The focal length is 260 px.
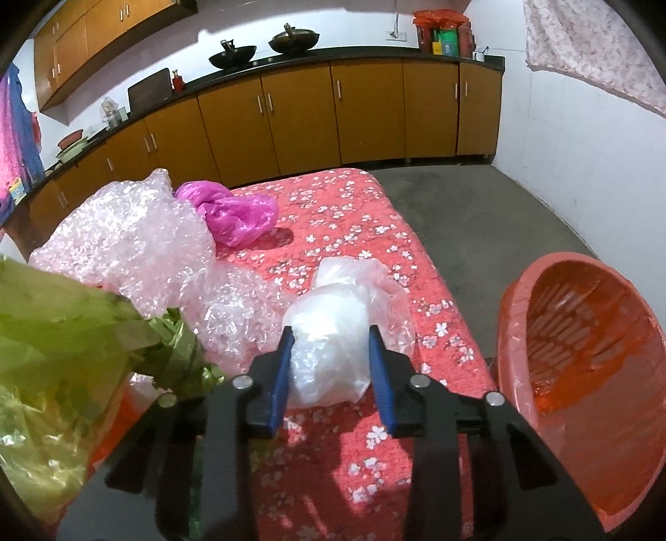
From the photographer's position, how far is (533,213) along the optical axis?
1.044 metres

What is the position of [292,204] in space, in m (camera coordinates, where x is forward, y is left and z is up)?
(0.290, 0.046, 0.078)

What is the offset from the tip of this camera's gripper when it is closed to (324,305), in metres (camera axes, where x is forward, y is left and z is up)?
(-0.012, 0.005, 0.021)

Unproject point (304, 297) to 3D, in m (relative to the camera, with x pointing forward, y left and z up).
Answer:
(0.127, 0.014, -0.013)

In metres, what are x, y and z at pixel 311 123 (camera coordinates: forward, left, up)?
(1.255, 0.116, 0.825)

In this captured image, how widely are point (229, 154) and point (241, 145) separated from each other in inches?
3.54

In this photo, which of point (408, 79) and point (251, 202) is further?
point (408, 79)

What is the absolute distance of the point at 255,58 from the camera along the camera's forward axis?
123.3cm

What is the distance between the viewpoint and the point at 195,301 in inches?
5.16

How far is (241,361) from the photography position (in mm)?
131

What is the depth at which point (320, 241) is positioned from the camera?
231 millimetres

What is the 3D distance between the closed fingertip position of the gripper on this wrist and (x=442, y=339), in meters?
0.071

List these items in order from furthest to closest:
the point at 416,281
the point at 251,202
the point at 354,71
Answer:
1. the point at 354,71
2. the point at 251,202
3. the point at 416,281

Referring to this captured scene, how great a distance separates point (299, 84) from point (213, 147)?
0.611 metres

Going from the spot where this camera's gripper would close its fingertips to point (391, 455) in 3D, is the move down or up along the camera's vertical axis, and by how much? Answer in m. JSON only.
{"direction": "down", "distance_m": 0.056}

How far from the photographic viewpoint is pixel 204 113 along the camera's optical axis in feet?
3.613

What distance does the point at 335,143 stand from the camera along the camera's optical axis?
1.358 meters

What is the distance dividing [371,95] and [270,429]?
152.2 cm

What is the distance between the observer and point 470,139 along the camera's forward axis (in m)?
1.354

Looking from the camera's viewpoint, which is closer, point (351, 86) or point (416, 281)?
point (416, 281)

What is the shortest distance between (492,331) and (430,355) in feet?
2.211

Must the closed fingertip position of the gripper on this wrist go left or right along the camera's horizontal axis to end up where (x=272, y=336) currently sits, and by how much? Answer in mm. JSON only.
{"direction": "left", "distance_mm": 35}

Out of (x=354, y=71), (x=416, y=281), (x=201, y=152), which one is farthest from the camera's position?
(x=201, y=152)

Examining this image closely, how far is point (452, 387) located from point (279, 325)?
0.352 ft

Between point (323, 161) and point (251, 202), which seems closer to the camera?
point (251, 202)

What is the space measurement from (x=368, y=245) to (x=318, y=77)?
1321 mm

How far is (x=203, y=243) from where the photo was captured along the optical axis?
0.499ft
